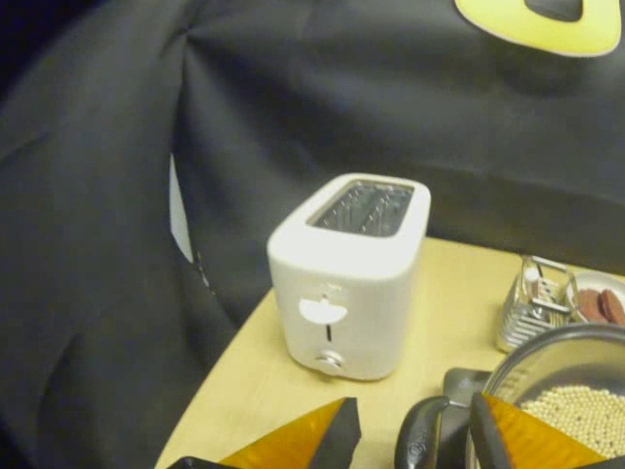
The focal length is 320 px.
How far apart are the spot at pixel <395, 355> and the spot at pixel <409, 185> in real space, point to point? No need to be exact.
around 24 centimeters
depth of the spot at pixel <409, 185>
No need to be exact.
around 38 centimeters
Quick one: the spot at pixel <455, 61> nearer the lens than the spot at pixel <170, 269>?
yep
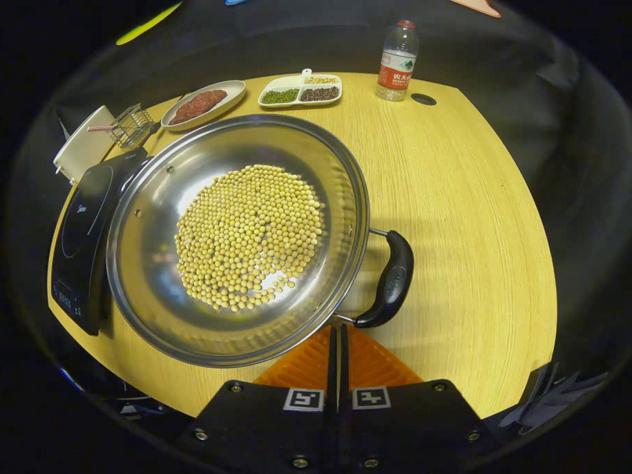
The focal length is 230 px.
How far apart are the spot at pixel <406, 311> and the spot at pixel <282, 294> in real space, point to point? No need to be exact.
around 12 centimeters
depth of the spot at pixel <471, 135>
No need to be exact.
around 28 centimeters
Quick one: the spot at pixel <406, 311> nearer the lens than the spot at pixel <406, 394>?
nope
